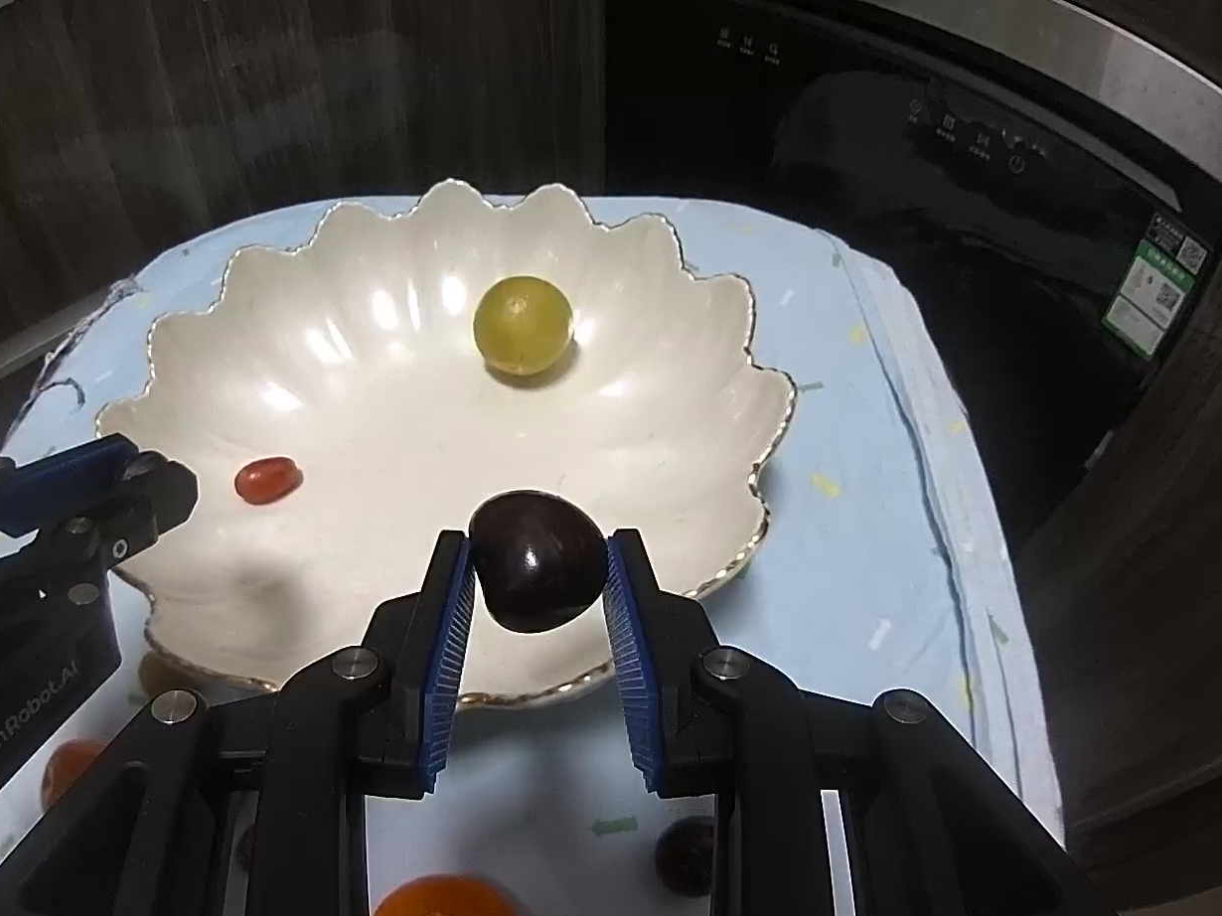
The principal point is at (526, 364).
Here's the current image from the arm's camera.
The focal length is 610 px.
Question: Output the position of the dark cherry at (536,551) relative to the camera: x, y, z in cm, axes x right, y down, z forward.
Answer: (0.1, 3.1, 10.9)

